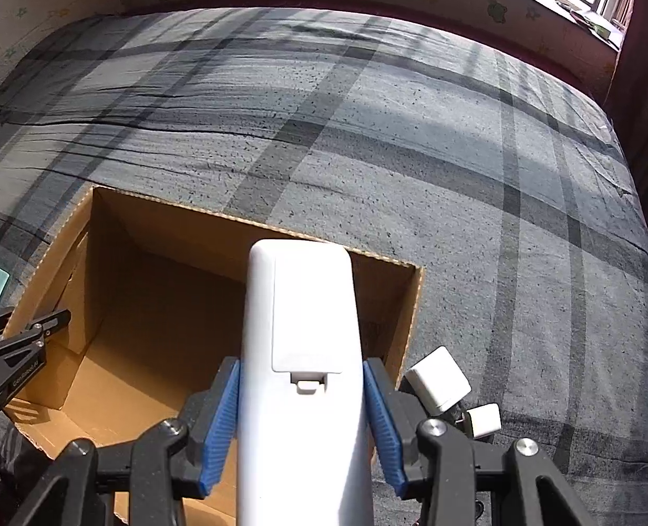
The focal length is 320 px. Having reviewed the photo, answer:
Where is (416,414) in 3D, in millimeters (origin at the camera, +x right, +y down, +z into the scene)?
(27, 43, 83)

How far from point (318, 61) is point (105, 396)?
641 mm

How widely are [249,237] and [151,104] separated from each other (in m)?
0.474

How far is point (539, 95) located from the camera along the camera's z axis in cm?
54.2

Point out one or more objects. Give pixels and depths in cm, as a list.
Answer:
- open cardboard box (142, 297): 30.7 cm
- white remote control (300, 390): 10.1 cm
- grey plaid bedspread (361, 128): 44.2 cm

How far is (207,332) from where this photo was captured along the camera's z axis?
29.2 centimetres

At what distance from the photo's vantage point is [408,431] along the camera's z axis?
74 millimetres

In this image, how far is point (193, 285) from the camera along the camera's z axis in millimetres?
315

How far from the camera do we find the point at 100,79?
0.576m

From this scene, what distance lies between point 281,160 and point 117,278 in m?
0.249

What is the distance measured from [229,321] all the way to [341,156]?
9.98 inches

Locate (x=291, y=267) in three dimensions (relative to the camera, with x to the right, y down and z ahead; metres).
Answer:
(-0.013, 0.002, 0.126)

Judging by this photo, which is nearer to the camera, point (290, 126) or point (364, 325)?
point (364, 325)

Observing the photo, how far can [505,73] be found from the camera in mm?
562

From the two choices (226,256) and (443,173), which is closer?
(226,256)

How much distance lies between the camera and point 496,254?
13.65 inches

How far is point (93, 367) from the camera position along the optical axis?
265mm

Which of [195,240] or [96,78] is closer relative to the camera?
[195,240]
